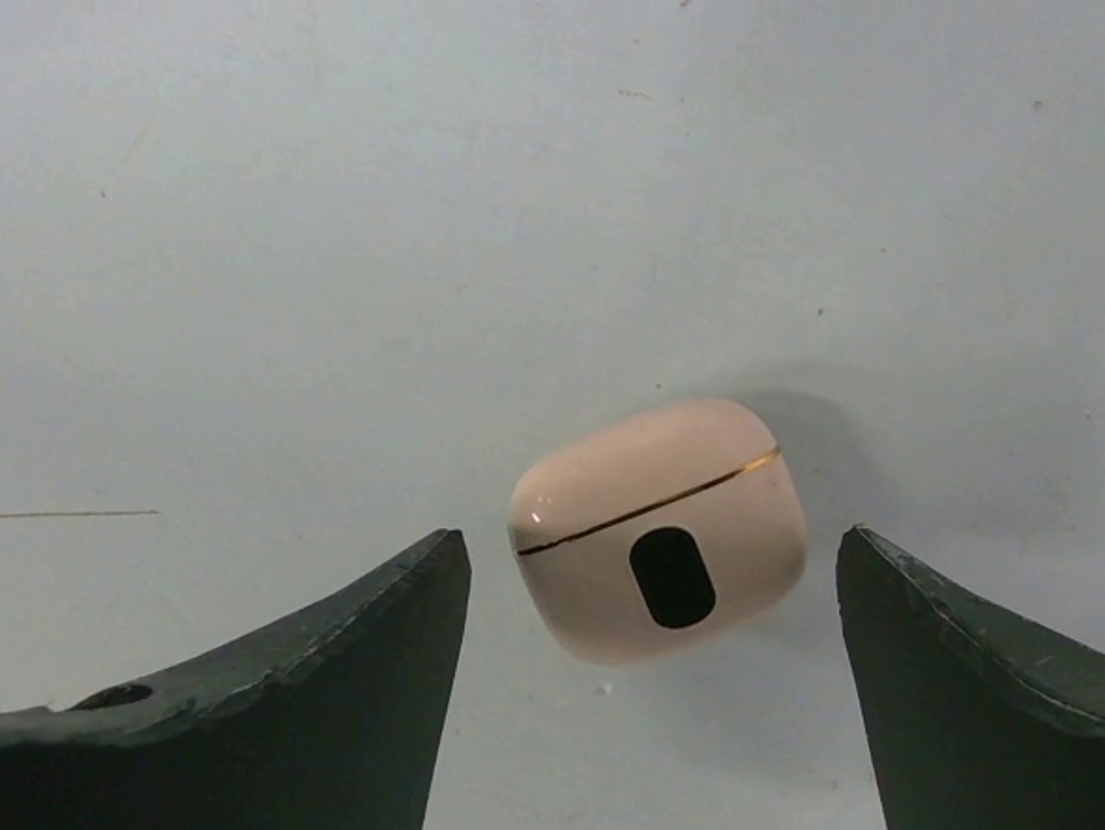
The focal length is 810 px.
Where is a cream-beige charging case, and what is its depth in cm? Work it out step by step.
Position in the image: (660, 531)
Endpoints: (527, 585), (788, 478)
Size in pixels = sqrt((788 - 527)^2 + (585 - 478)^2) = 282 px
True size ≈ 5.1 cm
Depth = focal length * true size / size in pixels = 810 * 5.1 / 282 = 14.6 cm
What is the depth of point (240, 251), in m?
0.16
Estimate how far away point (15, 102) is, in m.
0.15
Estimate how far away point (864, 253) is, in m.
0.16
